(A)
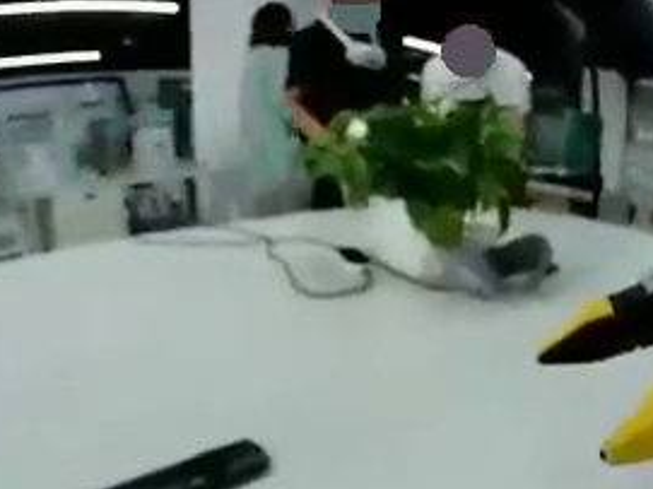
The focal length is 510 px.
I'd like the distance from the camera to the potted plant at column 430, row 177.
Around 0.7 meters

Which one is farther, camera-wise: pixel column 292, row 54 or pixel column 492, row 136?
Pixel column 292, row 54

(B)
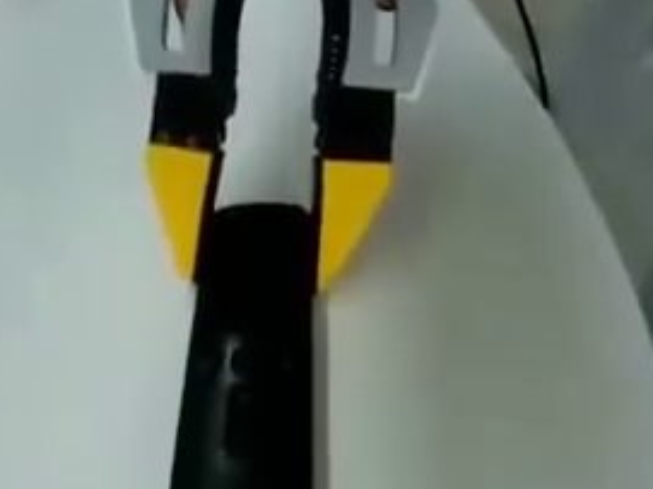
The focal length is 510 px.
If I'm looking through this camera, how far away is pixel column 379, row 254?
Around 0.2 meters

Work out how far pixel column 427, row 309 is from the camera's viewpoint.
Around 0.2 meters

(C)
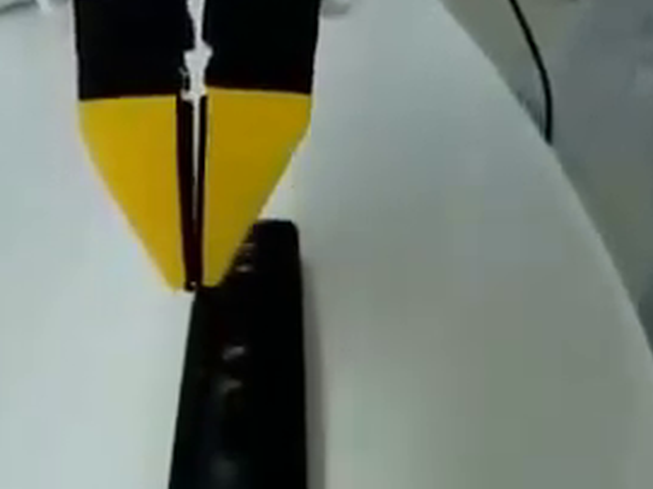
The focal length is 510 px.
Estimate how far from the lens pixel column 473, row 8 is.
Around 2.4 meters

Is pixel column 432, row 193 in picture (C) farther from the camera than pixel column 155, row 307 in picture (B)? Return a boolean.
True

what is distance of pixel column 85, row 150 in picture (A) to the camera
Around 3.3 meters

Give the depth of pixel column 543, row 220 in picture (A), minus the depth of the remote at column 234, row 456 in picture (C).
1.3 meters

